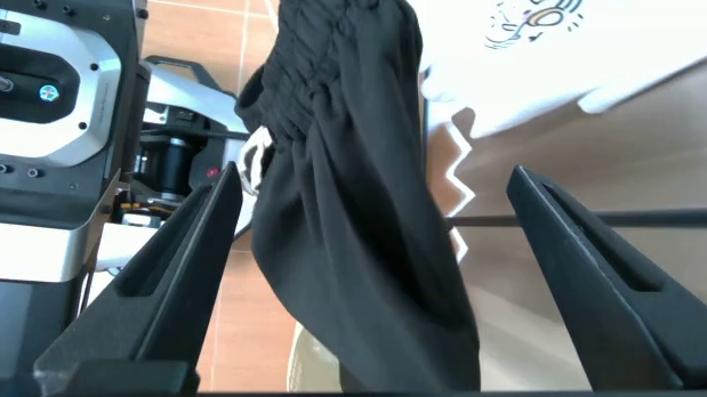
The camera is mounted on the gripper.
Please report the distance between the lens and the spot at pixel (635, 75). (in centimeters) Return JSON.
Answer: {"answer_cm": 59.4}
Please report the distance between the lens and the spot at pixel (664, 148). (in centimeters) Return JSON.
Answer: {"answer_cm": 64.8}
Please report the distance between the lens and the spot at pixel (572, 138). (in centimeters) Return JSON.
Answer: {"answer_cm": 79.7}
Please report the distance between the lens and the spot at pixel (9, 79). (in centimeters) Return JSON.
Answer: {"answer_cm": 35.6}
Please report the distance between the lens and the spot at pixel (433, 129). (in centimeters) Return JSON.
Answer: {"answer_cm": 138.2}
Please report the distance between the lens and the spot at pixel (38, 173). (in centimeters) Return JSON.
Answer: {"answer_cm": 35.4}
